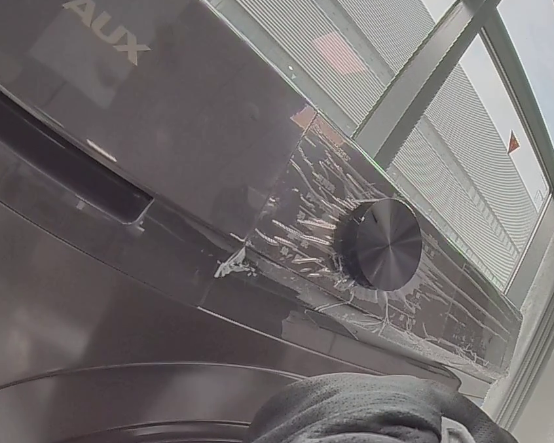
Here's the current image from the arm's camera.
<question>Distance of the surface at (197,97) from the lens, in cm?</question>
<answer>About 16.1 centimetres from the camera.</answer>
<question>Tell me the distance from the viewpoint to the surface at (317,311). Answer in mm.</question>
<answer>Looks like 207 millimetres.</answer>
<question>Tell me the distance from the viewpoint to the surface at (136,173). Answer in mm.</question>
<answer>It's roughly 150 millimetres from the lens.</answer>
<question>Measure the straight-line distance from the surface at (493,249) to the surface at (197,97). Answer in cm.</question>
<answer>About 178.5 centimetres.</answer>
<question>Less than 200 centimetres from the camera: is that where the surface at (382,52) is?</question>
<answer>yes</answer>
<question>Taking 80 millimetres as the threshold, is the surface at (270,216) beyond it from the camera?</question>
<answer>yes</answer>
